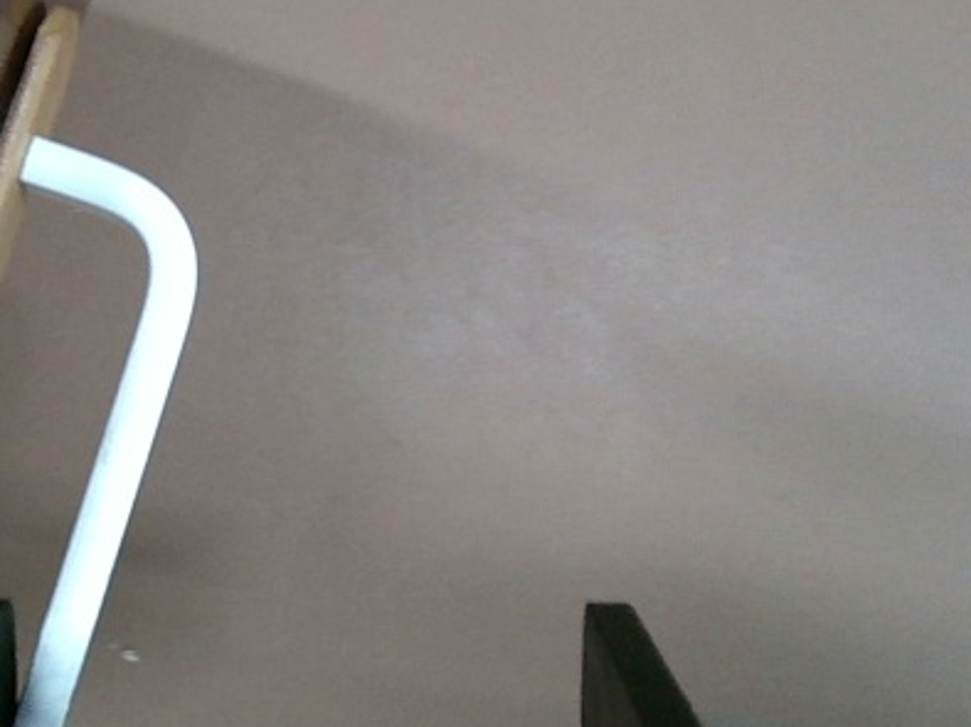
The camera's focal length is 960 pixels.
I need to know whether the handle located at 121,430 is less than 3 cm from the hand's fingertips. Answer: Nope.
